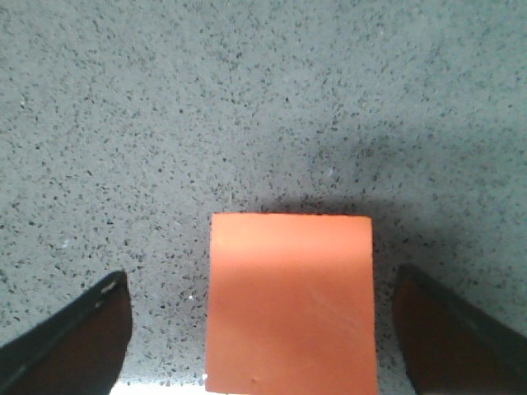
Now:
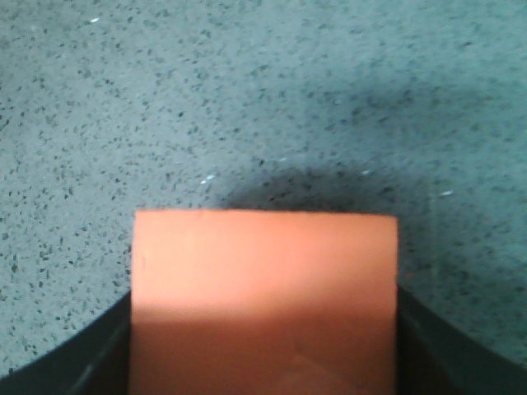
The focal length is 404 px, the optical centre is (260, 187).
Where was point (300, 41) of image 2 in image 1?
out of view
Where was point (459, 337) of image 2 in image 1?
on the gripper
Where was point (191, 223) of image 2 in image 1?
moved
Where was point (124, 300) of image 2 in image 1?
on the gripper
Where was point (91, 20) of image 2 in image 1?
out of view
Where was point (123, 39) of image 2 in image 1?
out of view
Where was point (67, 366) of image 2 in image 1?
on the gripper
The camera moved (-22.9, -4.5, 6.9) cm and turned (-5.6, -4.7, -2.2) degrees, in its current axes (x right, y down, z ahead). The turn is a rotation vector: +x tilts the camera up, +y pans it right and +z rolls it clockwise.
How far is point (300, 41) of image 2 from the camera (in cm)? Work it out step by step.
Match in image 1: out of view, so can't triangulate
Depth: about 18.4 cm
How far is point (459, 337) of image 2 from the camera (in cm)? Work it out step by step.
Match in image 1: it moves with the camera, so can't triangulate
Depth: about 7.7 cm
